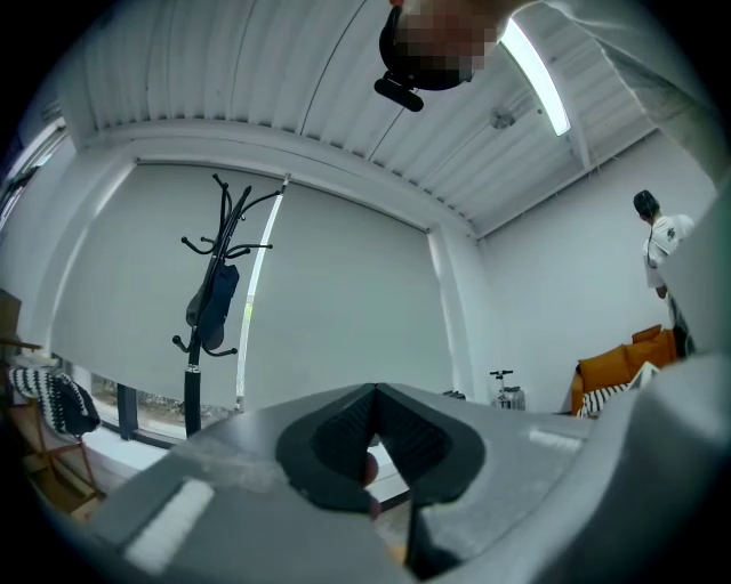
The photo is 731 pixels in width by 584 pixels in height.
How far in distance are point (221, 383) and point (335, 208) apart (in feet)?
5.245

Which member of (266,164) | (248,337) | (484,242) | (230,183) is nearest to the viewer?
(248,337)

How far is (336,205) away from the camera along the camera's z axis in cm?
150.4

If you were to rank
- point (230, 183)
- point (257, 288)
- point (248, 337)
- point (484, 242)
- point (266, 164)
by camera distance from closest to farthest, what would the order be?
point (248, 337), point (257, 288), point (230, 183), point (266, 164), point (484, 242)

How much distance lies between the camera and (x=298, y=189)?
4.470 feet

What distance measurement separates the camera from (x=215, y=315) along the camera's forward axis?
1.329 ft

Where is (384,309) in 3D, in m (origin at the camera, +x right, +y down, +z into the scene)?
(0.127, 0.106, 1.367)

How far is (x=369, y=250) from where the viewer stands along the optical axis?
1.505m

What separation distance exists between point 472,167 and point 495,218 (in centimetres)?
91.8

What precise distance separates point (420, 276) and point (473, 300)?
2.180 ft

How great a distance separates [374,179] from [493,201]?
66.69 inches

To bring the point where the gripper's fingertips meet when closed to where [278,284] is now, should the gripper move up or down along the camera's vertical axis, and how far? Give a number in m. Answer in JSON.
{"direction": "up", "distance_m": 0.131}

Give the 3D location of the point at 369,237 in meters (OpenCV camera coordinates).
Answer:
(0.009, -0.552, 1.560)

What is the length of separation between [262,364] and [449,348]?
1595 mm

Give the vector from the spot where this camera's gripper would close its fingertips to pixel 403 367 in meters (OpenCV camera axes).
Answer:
(0.267, 0.507, 1.164)

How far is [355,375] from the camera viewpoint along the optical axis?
3.560 ft

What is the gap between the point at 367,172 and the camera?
4.864 ft

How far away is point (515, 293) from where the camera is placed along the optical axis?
1829mm

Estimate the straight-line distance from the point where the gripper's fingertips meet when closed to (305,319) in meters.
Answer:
1.038

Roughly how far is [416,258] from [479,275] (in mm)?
970

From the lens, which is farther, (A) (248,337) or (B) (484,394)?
(B) (484,394)

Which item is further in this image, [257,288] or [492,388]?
[492,388]

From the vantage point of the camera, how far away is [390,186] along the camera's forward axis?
1.603 meters

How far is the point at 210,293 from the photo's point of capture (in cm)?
40.5

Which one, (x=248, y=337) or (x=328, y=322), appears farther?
(x=328, y=322)

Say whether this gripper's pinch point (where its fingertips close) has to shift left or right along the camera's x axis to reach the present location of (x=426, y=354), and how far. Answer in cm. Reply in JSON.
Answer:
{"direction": "right", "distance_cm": 50.1}

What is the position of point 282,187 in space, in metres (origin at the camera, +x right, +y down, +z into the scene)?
(-0.760, -0.969, 1.282)
